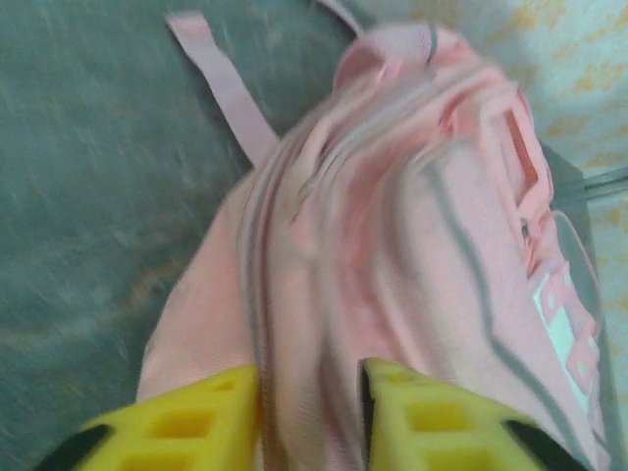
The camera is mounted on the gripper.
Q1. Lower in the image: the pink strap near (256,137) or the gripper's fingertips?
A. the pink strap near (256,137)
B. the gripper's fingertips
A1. B

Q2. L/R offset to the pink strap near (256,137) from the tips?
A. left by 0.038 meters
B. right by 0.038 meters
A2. A

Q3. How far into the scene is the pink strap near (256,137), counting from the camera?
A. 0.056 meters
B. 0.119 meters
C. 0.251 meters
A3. C

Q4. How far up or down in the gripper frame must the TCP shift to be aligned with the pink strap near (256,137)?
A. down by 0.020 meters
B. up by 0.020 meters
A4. B

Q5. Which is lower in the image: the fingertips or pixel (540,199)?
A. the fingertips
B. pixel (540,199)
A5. A

